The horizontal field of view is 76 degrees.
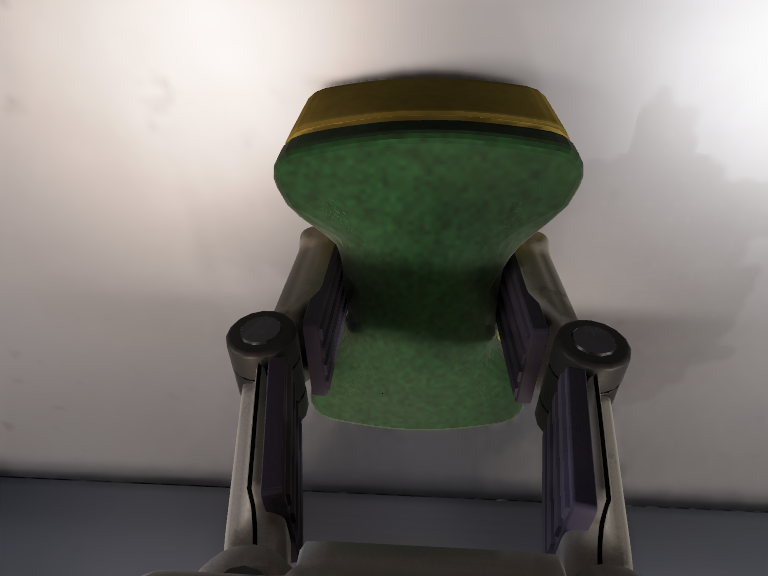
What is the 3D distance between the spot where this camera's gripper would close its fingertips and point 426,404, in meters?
0.036

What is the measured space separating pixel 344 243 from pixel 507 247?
0.128ft

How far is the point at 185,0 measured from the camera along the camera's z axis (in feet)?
0.378

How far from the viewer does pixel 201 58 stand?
0.402 feet

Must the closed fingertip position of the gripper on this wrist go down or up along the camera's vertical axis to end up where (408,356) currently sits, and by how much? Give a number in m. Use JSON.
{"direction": "down", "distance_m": 0.019}

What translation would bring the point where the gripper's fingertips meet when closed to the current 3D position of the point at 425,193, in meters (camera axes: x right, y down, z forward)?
(-0.002, -0.020, -0.032)

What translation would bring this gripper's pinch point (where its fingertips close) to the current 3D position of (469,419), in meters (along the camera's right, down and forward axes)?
(0.016, 0.040, 0.014)

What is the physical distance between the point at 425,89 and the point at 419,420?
0.095 m

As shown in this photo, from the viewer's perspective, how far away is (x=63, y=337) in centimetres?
18.4

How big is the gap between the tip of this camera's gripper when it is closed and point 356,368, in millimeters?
30

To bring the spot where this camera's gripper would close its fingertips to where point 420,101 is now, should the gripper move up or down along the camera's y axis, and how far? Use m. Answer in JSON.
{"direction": "up", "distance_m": 0.041}

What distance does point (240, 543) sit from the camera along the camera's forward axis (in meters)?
0.076

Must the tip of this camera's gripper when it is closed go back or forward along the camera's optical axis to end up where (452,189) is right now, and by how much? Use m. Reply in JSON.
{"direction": "back", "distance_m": 0.033}

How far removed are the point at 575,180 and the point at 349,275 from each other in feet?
0.190

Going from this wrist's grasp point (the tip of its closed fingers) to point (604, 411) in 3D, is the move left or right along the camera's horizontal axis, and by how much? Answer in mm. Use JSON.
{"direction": "right", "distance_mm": 32}

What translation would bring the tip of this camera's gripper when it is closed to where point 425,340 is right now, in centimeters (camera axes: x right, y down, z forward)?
(0.1, 1.4, -0.6)

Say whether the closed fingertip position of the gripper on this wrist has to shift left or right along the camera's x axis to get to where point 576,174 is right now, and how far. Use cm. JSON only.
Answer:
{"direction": "right", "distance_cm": 2.9}

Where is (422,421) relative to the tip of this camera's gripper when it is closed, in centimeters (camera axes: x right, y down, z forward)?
(0.1, 4.1, 1.5)

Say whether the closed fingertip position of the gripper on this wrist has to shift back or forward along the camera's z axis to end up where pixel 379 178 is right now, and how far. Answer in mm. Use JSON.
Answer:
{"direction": "back", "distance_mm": 34}

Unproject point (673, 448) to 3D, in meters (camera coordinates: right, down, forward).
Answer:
(0.119, 0.066, 0.201)
